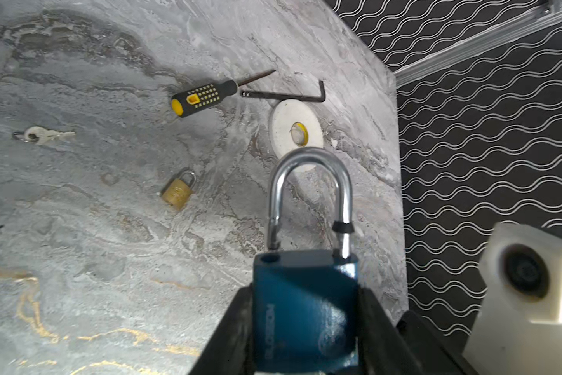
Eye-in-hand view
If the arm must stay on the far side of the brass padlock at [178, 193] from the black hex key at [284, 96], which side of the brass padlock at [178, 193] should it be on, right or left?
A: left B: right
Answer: A
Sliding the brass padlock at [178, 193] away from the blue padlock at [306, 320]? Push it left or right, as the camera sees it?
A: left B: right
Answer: A
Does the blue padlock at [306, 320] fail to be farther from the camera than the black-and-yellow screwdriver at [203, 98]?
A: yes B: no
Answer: A
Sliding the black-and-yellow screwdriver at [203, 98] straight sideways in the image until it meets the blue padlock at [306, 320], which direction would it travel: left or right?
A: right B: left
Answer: A
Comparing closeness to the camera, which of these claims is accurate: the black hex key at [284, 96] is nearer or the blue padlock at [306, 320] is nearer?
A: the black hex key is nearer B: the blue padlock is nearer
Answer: B
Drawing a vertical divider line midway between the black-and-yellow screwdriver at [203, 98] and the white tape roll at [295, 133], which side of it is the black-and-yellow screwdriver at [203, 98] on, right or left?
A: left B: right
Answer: A
